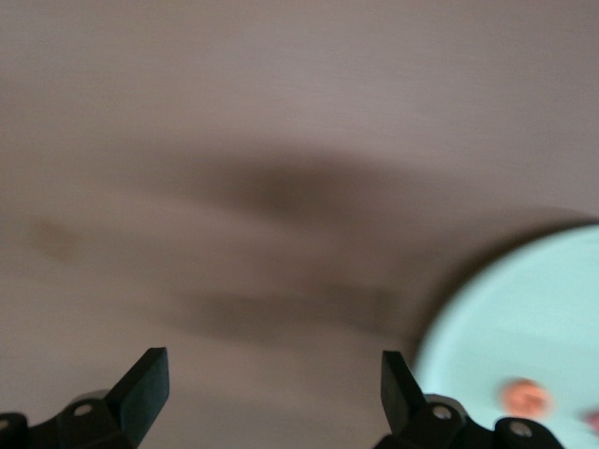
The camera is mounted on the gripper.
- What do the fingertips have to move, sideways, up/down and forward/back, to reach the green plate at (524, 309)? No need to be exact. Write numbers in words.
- Fourteen centimetres to the right; one centimetre up; five centimetres forward.
